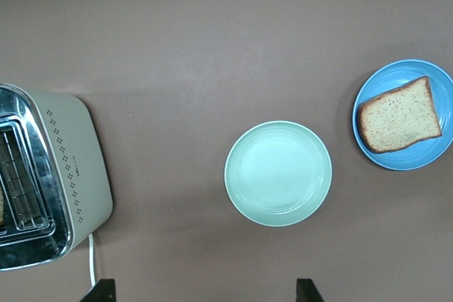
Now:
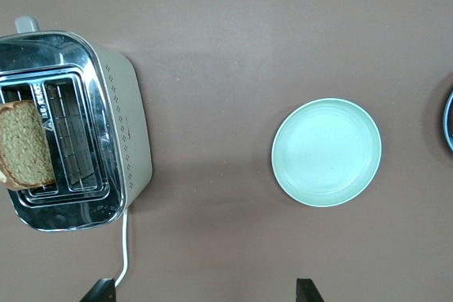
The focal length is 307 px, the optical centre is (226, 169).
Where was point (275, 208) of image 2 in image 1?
[237, 230]
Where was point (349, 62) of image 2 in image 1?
[292, 86]
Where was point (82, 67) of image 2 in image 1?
[21, 115]
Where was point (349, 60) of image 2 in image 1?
[291, 84]
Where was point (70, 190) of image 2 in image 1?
[18, 229]
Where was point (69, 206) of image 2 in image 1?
[18, 245]
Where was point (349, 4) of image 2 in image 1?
[284, 33]
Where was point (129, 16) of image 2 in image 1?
[81, 62]
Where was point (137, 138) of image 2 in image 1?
[89, 174]
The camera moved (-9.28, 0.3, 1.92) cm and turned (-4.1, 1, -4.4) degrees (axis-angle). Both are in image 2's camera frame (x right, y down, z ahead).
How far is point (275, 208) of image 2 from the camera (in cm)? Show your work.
Same point in image 1: (237, 230)
Lens distortion: small
Corrected for the turn = (237, 230) rotated by (4.1, -1, 4.4) degrees = (228, 208)
Disparity in x = 228 - 275 = -47 px
Pixels from centre = 228 - 226 = 2 px
Depth = (focal length * move right - pixels from centre * move ahead) / disparity = (307 * (-9.28) - 2 * 1.92) / (-47) = (-2848.96 - 3.84) / (-47) = -2852.8 / (-47) = 60.7 cm
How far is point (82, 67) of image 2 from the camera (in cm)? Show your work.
Same point in image 1: (21, 115)
Lens distortion: small
Corrected for the turn = (21, 115) rotated by (4.1, -1, 4.4) degrees = (15, 75)
Disparity in x = 15 - 82 = -67 px
Pixels from centre = 15 - 226 = -211 px
Depth = (focal length * move right - pixels from centre * move ahead) / disparity = (307 * (-9.28) - (-211) * 1.92) / (-67) = (-2848.96 - (-405.12)) / (-67) = -2443.84 / (-67) = 36.5 cm
